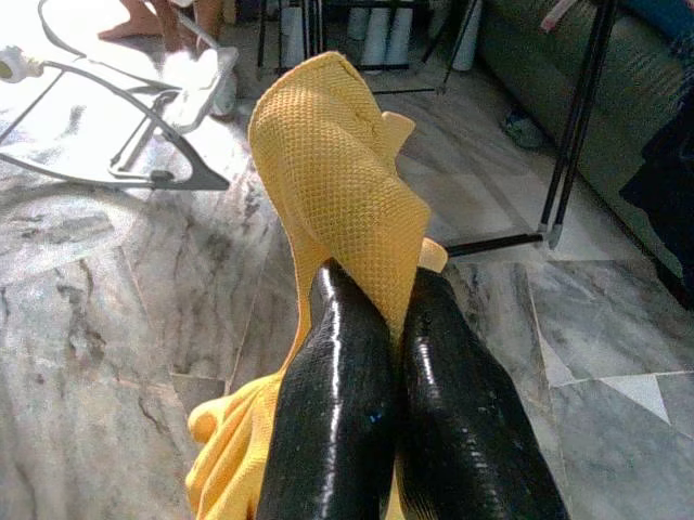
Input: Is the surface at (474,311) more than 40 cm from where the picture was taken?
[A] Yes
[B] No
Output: A
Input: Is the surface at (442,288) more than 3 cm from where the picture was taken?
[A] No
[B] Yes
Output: B
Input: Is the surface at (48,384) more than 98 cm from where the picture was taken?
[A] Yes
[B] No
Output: B
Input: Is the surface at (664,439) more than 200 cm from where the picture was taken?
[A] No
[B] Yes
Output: A
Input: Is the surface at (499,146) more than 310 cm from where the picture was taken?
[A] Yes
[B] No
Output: B
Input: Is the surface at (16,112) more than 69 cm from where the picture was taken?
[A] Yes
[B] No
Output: A
